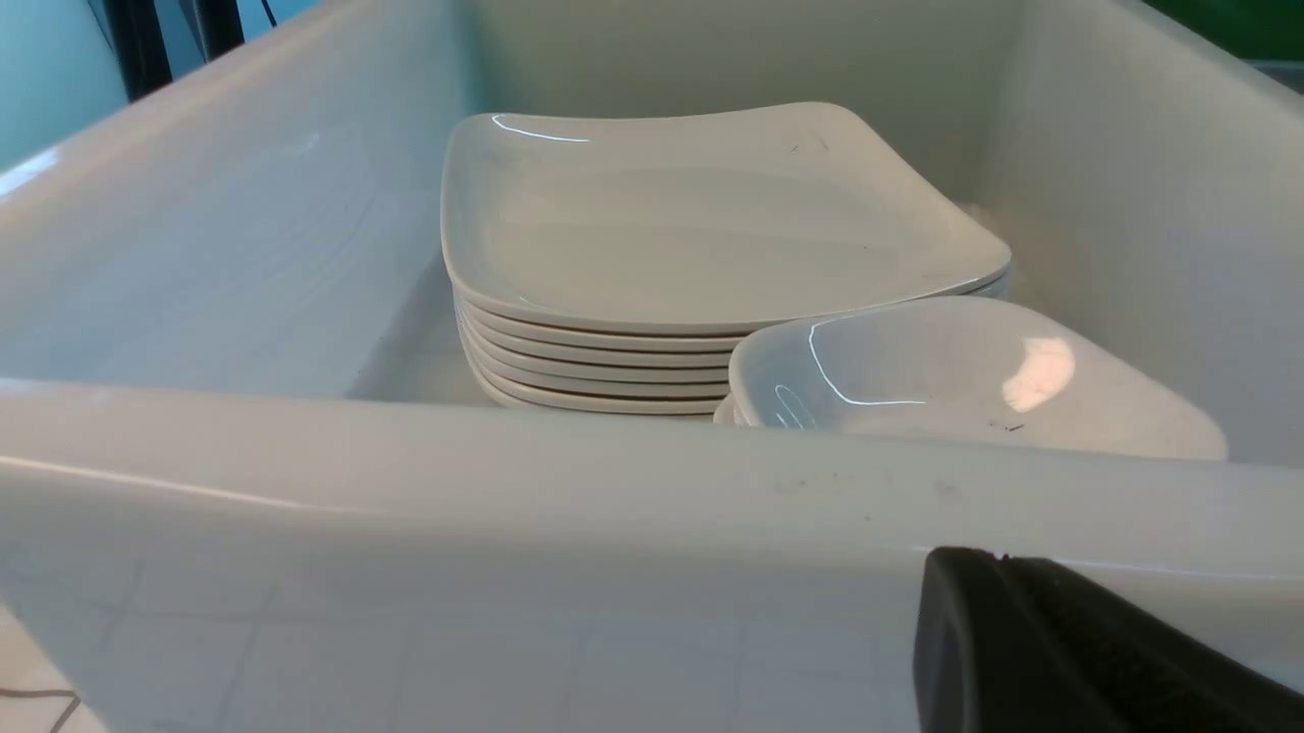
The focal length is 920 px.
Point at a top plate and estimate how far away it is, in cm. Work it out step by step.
Location: (730, 222)
Edge pixels: (443, 230), (961, 211)
Size in pixels = √((961 - 443)² + (230 - 211)²) = 518 px
Actual size ≈ 24.3 cm
Distance = focal length · actual size / size in pixels = 920 · 24.3 / 518 = 43.2 cm
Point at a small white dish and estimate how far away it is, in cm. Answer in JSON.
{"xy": [939, 368], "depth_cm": 31.4}
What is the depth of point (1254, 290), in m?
0.32
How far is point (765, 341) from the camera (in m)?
0.30
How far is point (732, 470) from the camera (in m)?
0.13
